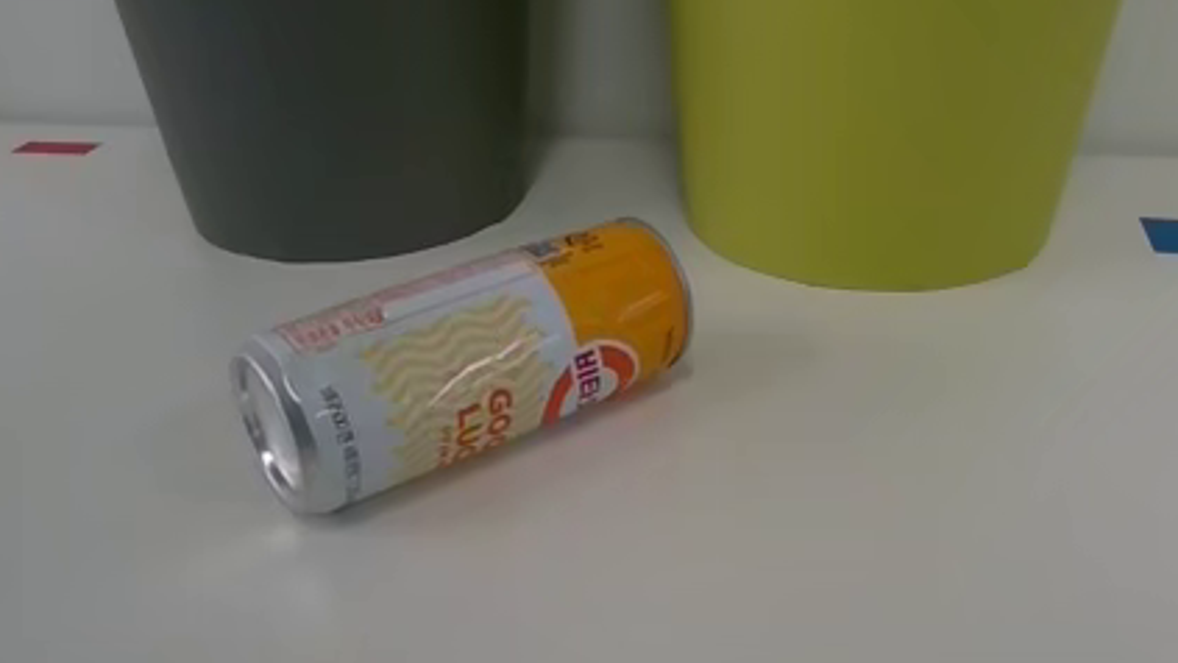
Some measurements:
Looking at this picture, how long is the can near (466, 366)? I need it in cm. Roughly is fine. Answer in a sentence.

Measured along its longest side, the can near (466, 366) is about 14 centimeters.

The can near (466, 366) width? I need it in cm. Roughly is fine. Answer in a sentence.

The width across the can near (466, 366) works out to 6 centimeters.

